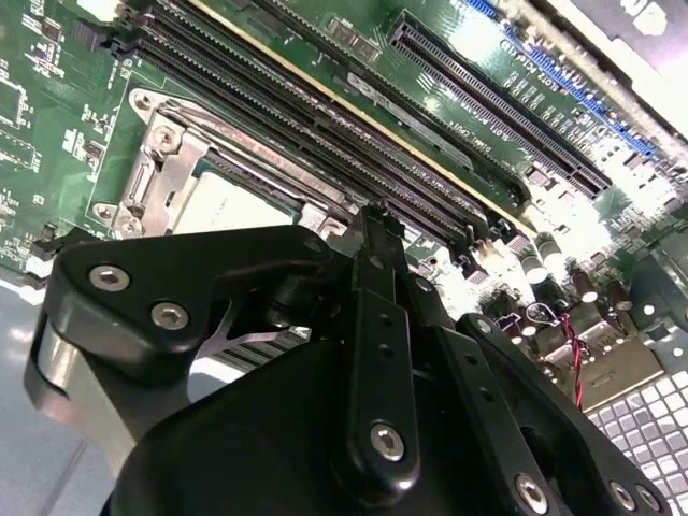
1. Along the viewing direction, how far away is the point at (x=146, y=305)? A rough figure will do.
72 mm
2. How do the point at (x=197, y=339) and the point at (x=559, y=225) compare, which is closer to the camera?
the point at (x=197, y=339)
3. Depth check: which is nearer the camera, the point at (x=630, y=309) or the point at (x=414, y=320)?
the point at (x=414, y=320)
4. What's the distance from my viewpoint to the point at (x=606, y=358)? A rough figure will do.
181 mm
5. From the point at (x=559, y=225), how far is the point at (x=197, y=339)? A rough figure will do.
146 mm
